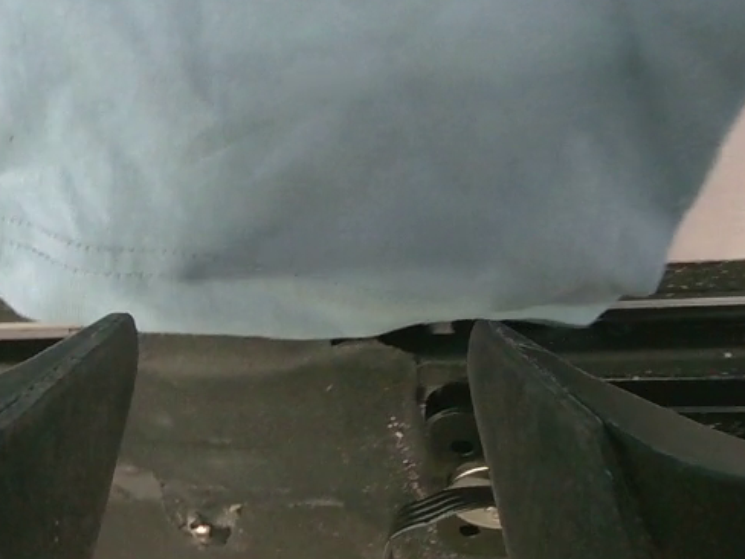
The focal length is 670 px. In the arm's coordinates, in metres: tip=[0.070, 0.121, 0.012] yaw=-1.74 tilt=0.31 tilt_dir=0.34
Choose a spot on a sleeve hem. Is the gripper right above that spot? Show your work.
Sleeve hem: pixel (252, 284)
Where the gripper would land: (308, 294)
Offset right in the image ≈ -0.013 m
Offset up in the image ≈ 0.001 m
Image right, in the arm's axes = (cos(yaw), sin(yaw)) = (cos(-1.74), sin(-1.74)) = (-0.168, -0.986)
Image up, in the arm's axes = (-sin(yaw), cos(yaw)) = (0.986, -0.168)
Move = offset right × image right + offset up × image up = -0.013 × (-0.168, -0.986) + 0.001 × (0.986, -0.168) = (0.003, 0.013) m
New position = tip + move = (0.070, 0.121) + (0.003, 0.013) = (0.073, 0.134) m
Distance to move = √(0.003² + 0.013²) = 0.013 m
Lined up (within 0.02 m)? 0.013 < 0.02, so yes
